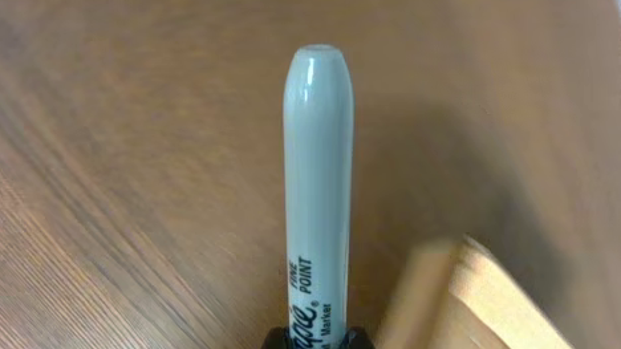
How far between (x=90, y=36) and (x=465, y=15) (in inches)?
9.09

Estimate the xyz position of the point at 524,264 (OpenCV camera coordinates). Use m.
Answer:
(0.173, 0.073, 0.338)

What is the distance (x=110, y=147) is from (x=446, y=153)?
21.4cm

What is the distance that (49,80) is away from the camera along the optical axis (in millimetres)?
224

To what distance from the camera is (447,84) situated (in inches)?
11.66

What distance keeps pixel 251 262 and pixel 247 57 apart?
0.402 ft

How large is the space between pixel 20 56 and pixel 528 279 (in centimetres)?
37.3

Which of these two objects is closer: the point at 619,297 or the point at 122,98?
the point at 122,98

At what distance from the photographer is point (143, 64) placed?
0.776 ft

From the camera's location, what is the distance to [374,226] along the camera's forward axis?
29.1 centimetres

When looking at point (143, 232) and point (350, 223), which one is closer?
point (143, 232)

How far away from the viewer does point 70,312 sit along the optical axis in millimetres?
238

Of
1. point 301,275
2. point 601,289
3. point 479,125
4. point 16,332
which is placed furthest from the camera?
point 601,289

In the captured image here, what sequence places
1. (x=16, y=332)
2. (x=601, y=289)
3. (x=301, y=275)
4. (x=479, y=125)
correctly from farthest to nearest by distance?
(x=601, y=289) → (x=479, y=125) → (x=16, y=332) → (x=301, y=275)

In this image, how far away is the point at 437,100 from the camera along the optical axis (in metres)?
0.295

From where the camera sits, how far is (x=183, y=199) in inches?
9.87

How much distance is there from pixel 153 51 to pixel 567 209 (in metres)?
0.329

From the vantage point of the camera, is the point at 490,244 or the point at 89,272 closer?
the point at 89,272

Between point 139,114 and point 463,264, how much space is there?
0.195m

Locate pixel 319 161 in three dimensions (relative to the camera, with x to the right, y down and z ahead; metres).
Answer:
(0.001, -0.002, 0.070)

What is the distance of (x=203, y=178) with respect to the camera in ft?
0.829

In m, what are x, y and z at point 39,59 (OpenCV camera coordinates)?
(-0.136, -0.058, 0.221)

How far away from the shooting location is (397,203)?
29.5 centimetres
